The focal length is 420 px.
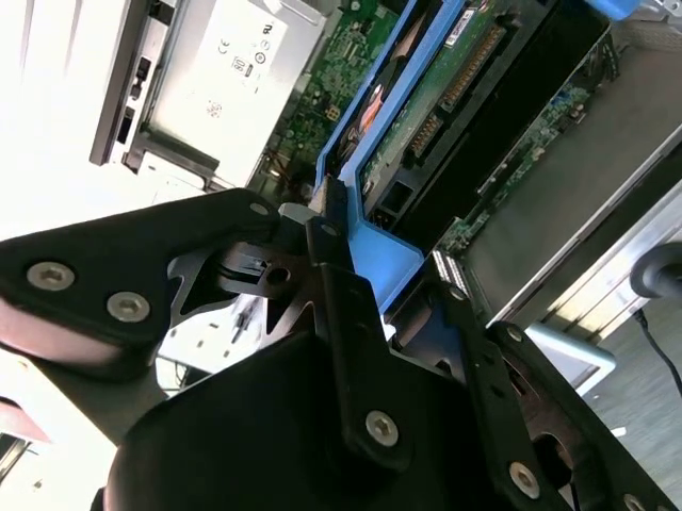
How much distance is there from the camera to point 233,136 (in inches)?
11.41

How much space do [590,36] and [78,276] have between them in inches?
4.96

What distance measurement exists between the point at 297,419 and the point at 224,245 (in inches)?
1.81

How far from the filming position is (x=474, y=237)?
1.608 feet

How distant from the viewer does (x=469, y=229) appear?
0.482 metres

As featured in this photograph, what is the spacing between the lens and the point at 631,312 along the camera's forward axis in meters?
0.566

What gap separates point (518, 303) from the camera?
34.7 centimetres

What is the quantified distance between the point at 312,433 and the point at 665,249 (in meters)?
0.600

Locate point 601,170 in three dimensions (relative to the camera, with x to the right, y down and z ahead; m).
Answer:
(0.206, -0.065, 0.329)

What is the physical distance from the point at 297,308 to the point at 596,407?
226.3cm

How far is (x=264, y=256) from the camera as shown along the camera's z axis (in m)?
0.103

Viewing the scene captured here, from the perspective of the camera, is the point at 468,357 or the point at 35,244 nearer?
the point at 35,244

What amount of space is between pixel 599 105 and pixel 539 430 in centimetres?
38.5

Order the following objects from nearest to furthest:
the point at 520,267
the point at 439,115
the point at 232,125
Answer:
the point at 439,115 < the point at 232,125 < the point at 520,267

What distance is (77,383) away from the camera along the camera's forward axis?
0.211 ft

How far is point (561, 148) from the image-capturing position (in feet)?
1.348

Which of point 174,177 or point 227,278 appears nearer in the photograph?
point 227,278

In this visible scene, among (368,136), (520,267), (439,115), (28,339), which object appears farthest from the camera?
(520,267)

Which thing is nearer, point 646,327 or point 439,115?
point 439,115

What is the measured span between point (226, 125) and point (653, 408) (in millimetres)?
2363

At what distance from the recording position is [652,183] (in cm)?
28.9

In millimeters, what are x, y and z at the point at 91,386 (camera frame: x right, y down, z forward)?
(-39, 21, 65)

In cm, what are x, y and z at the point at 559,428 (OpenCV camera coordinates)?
(5.1, 4.1, 9.7)
